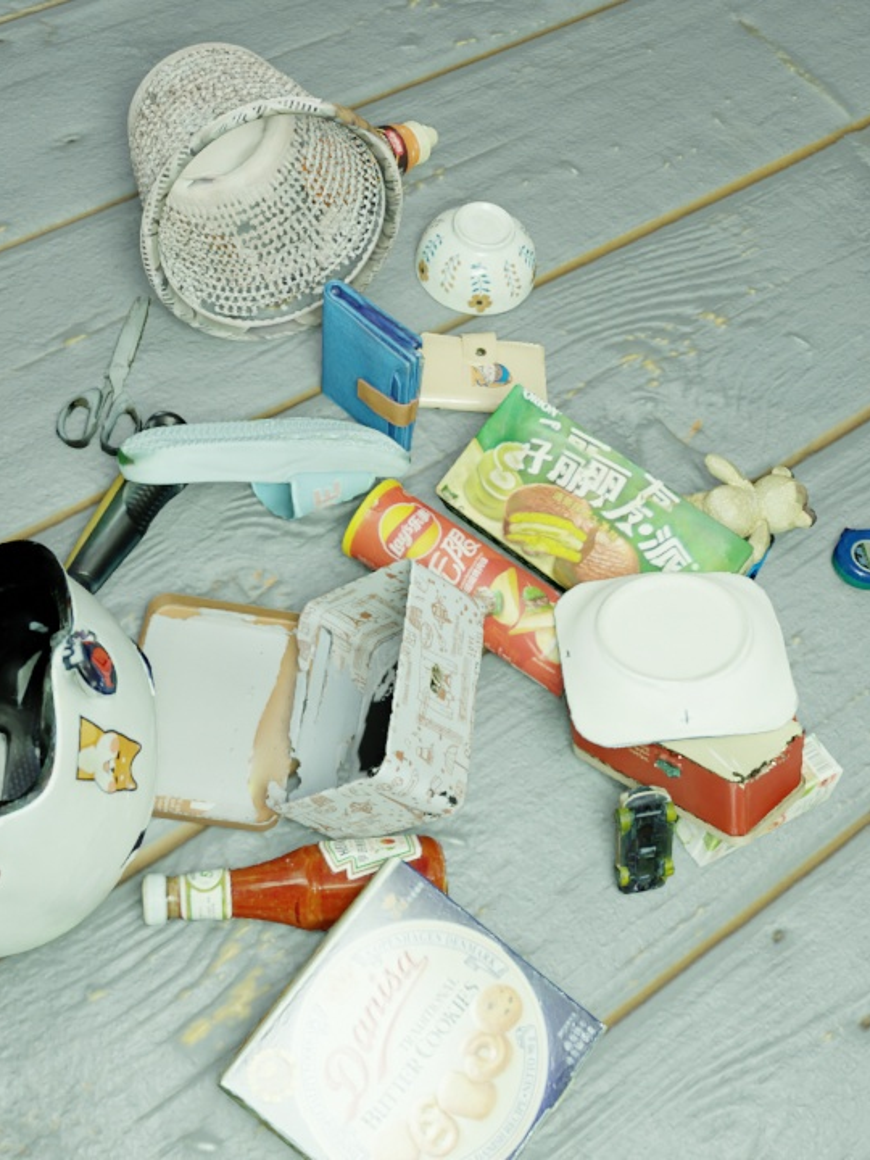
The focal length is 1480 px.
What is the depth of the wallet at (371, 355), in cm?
121.4
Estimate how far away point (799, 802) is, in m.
1.08
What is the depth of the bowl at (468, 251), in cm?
135.5
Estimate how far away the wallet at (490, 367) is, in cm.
130.4
